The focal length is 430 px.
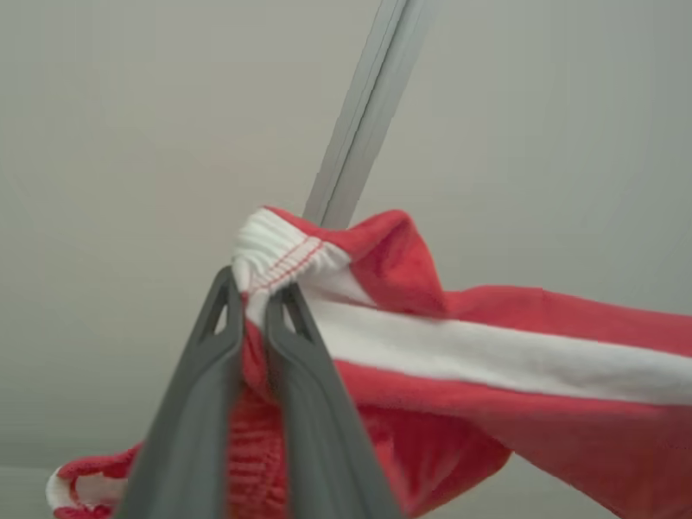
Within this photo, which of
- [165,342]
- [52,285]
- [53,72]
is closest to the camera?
[53,72]

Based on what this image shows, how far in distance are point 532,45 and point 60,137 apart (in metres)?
0.61

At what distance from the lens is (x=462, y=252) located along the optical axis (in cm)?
70.1

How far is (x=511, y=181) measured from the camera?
68.0 cm

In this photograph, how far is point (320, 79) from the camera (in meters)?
0.52

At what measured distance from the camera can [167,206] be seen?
1.632 ft

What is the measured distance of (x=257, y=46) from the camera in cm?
47.1

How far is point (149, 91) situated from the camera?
0.44 m

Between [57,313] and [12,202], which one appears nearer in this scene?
[12,202]

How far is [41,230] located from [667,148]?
3.061 ft

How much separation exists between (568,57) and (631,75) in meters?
0.12

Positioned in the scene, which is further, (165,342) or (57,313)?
(165,342)

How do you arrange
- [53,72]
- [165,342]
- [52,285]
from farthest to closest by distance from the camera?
[165,342]
[52,285]
[53,72]

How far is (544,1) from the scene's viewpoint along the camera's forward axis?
58.6cm

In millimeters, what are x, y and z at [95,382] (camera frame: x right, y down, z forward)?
(-350, 175, 546)

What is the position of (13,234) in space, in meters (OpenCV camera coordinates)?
(-0.390, -0.029, 0.435)

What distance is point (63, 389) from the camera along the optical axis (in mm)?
531

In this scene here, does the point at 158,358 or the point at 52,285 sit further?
the point at 158,358

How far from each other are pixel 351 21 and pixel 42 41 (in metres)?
0.34

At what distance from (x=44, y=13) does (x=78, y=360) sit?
16.77 inches

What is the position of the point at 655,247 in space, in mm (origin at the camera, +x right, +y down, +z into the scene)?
(542, -22, 846)

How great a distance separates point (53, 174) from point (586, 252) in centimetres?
82.1

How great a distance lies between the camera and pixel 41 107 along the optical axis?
401mm
